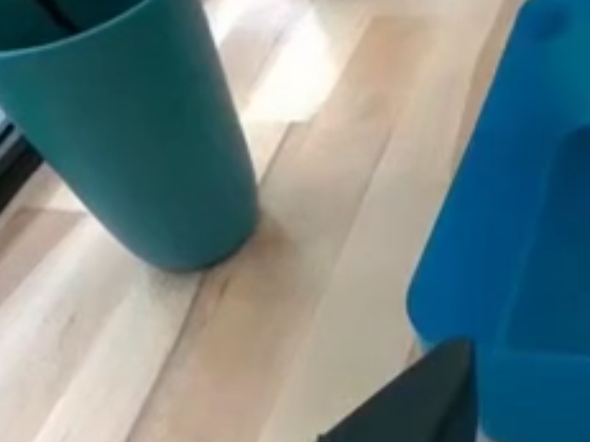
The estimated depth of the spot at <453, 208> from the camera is 10 inches.
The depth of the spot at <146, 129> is 13 inches.
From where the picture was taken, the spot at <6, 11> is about 14 inches away.
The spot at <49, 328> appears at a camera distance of 15 inches.
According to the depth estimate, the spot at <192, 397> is 13 inches from the camera.
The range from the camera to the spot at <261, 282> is 14 inches.
